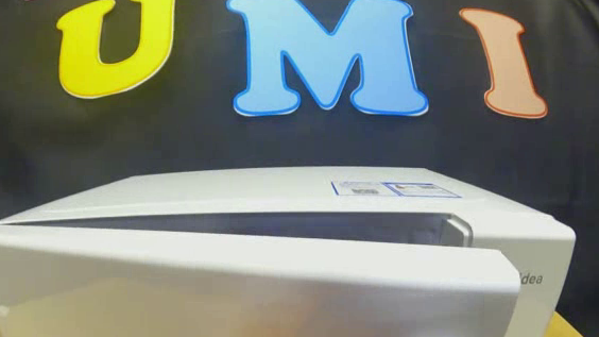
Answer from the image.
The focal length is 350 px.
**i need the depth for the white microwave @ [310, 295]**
104 millimeters.

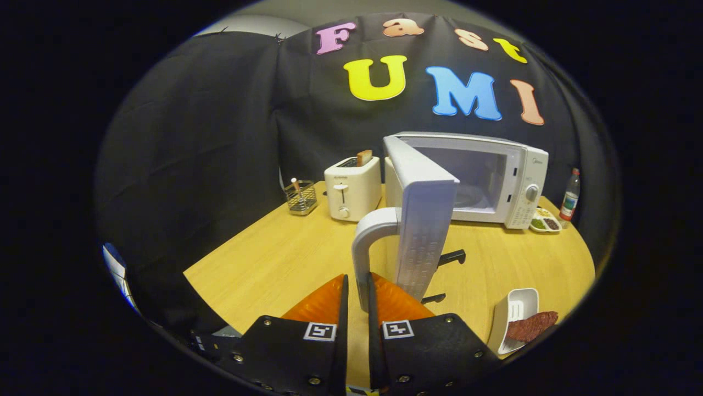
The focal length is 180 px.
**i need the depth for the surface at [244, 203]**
810 millimeters.

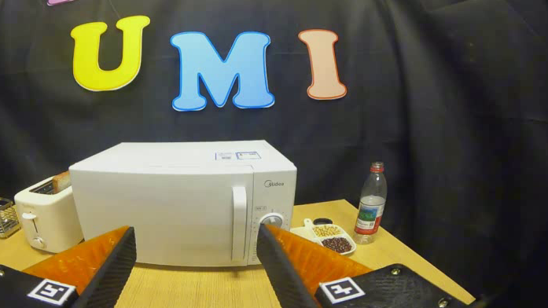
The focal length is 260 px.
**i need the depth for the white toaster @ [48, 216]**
351 millimeters.

